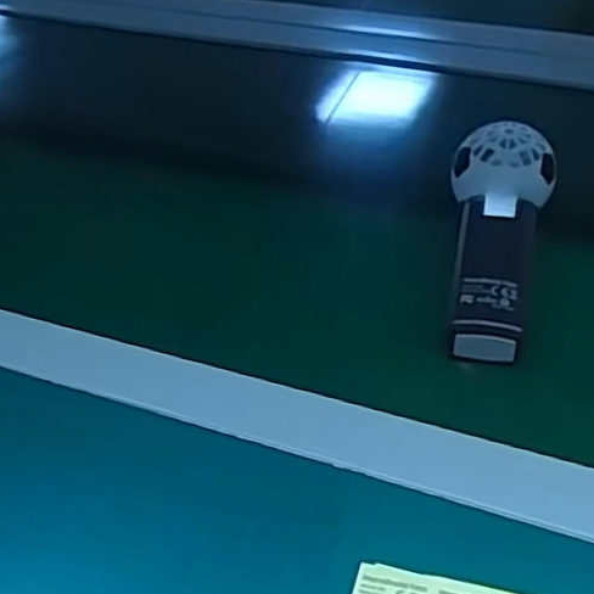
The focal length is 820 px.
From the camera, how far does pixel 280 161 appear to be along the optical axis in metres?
2.170

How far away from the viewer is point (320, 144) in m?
2.171

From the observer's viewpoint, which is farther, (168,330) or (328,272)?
(328,272)

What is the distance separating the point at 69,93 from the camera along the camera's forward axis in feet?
5.733

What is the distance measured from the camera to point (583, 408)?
45.8 cm

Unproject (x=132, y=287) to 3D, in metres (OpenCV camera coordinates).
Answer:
(-0.406, -0.022, 2.032)

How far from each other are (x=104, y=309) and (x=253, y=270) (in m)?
0.410

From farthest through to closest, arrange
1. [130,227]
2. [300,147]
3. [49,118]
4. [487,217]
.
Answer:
1. [300,147]
2. [130,227]
3. [49,118]
4. [487,217]

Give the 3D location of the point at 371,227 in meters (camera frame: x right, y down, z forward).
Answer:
(0.201, -0.187, 2.232)

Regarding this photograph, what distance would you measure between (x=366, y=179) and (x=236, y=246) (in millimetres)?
396

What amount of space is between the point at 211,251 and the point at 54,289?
0.414 m

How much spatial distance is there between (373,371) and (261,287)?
0.401m

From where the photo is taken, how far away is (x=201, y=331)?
2.096 meters

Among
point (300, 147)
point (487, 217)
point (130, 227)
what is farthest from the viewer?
point (300, 147)

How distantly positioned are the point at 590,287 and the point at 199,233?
168.5 cm

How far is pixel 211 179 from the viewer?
209.1cm

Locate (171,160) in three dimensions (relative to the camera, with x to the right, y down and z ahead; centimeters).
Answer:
(-30.2, -32.7, 199.4)

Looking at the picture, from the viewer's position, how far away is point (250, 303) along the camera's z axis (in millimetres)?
2191

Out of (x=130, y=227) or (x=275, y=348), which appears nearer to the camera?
(x=130, y=227)

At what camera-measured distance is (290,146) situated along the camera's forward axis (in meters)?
2.157

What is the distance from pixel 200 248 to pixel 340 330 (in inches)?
18.30

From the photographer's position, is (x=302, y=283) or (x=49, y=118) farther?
(x=302, y=283)

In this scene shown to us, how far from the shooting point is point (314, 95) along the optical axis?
2137 mm
